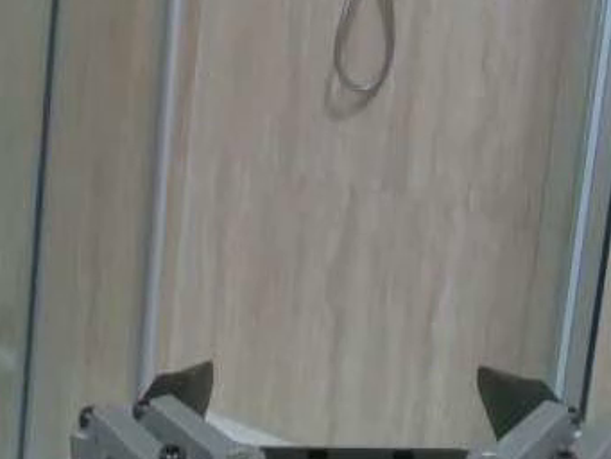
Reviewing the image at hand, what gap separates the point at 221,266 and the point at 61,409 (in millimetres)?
390

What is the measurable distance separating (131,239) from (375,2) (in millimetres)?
615

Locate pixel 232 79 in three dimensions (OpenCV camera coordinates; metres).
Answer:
(-0.160, -0.248, 1.280)

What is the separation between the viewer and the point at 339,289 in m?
1.225

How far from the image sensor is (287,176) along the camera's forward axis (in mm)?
1249

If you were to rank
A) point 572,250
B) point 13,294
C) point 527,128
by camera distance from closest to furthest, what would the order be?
point 572,250, point 13,294, point 527,128

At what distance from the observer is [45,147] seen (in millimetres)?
912

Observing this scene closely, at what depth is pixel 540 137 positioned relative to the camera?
1089 millimetres

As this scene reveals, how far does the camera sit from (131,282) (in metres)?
1.219

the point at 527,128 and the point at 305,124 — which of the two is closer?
the point at 527,128

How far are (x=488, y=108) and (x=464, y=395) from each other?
42.5 centimetres

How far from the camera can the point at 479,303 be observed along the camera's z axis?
1.138 metres

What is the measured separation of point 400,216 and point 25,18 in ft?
2.353

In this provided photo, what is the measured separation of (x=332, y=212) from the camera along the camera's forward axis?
1.222 metres

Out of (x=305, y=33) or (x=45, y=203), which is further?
(x=305, y=33)

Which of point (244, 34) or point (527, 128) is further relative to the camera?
point (244, 34)

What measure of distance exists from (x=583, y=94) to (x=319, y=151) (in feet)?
1.992

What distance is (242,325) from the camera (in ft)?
4.267

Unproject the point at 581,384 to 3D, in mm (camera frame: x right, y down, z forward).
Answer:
(342, 143, 719)

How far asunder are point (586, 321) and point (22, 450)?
31.19 inches

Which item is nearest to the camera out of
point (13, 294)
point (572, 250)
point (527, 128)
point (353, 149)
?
point (572, 250)

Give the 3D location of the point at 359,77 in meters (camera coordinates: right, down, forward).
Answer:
(0.113, -0.235, 1.193)

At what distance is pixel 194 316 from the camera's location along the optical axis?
1338mm
